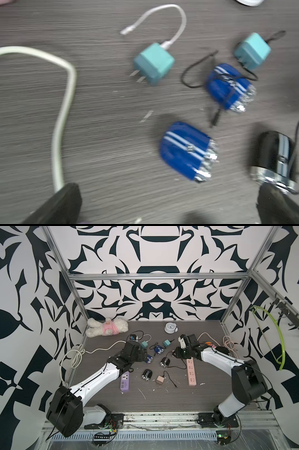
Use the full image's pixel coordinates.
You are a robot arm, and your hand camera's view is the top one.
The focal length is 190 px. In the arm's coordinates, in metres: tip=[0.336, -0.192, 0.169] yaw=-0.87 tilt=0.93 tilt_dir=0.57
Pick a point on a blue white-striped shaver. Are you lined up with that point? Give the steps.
Blue white-striped shaver: pixel (187, 150)
Where the gripper would land if lowered vertically: (144, 188)
Error right in the image ≈ 0.048 m
Error up in the image ≈ 0.038 m
Image right, in the arm's axes = (cos(yaw), sin(yaw)) = (cos(-0.87), sin(-0.87)) = (0.645, -0.764)
Image up, in the arm's axes = (-sin(yaw), cos(yaw)) = (0.764, 0.645)
Move = error right × image right + error up × image up = 0.048 × (0.645, -0.764) + 0.038 × (0.764, 0.645) = (0.060, -0.012) m
Goal = tip + move = (0.336, -0.192) + (0.060, -0.012) = (0.396, -0.204) m
Length of the move = √(0.060² + (-0.012)²) = 0.061 m
Lined up (within 0.02 m)? 0.061 ≥ 0.02, so no
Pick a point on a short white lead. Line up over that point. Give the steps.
Short white lead: pixel (182, 25)
Where the gripper would land if lowered vertically: (144, 188)
Error right in the image ≈ 0.058 m
Error up in the image ≈ 0.245 m
Image right, in the arm's axes = (cos(yaw), sin(yaw)) = (cos(-0.87), sin(-0.87)) = (0.645, -0.764)
Image up, in the arm's axes = (-sin(yaw), cos(yaw)) = (0.764, 0.645)
Move = error right × image right + error up × image up = 0.058 × (0.645, -0.764) + 0.245 × (0.764, 0.645) = (0.225, 0.114) m
Goal = tip + move = (0.336, -0.192) + (0.225, 0.114) = (0.561, -0.078) m
Length of the move = √(0.225² + 0.114²) = 0.252 m
Lined up before moving (within 0.02 m)? 0.252 ≥ 0.02, so no
